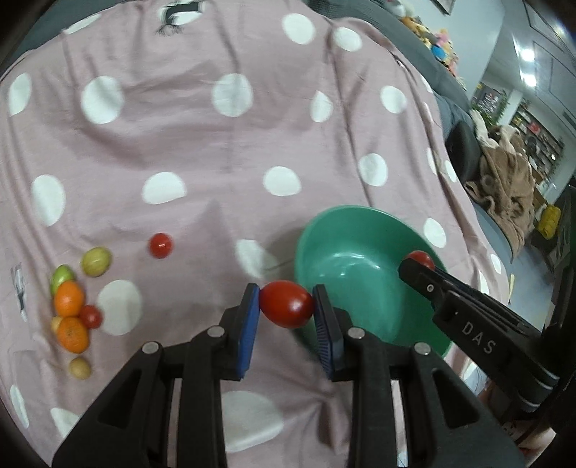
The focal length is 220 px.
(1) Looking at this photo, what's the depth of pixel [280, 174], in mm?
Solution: 392 mm
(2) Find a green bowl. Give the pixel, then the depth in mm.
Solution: [346, 266], 293 mm
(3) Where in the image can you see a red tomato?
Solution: [286, 304]
